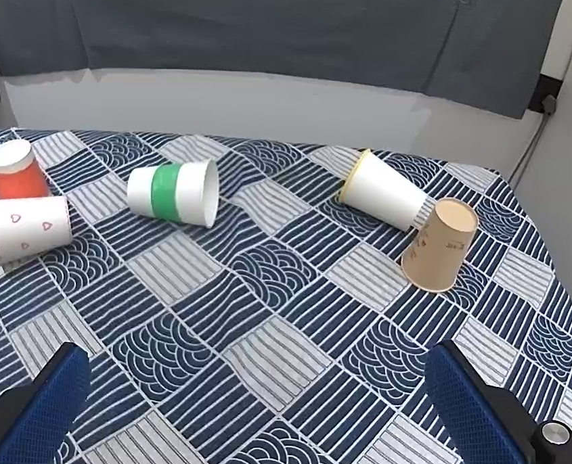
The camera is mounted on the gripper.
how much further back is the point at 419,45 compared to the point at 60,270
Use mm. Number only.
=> 304
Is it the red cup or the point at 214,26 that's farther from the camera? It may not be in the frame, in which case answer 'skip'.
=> point at 214,26
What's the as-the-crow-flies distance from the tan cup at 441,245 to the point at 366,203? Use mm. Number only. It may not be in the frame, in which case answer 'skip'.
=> 113
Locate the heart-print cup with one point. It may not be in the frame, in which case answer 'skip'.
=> 28,226
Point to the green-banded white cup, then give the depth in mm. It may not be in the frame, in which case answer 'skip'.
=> 174,193, 422 mm
